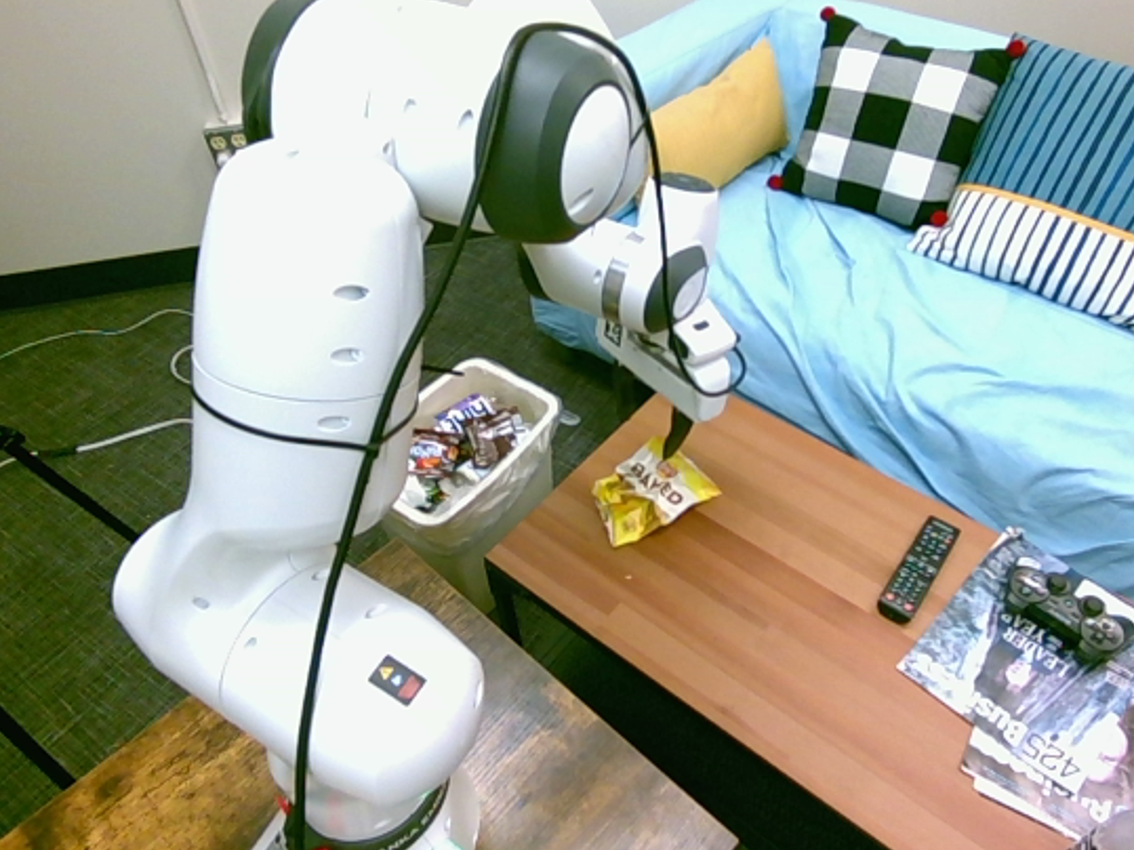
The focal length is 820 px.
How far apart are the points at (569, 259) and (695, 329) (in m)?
0.171
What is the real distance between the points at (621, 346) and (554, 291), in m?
0.196
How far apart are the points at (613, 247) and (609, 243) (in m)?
0.007
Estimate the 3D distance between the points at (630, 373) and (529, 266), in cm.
25.6
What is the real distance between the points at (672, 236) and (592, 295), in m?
0.095
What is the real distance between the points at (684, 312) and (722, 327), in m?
0.102
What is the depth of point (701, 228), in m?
0.824
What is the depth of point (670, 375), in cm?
94.2
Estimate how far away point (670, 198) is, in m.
0.807
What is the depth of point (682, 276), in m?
0.779
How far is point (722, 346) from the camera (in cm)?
88.9
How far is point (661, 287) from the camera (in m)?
0.771
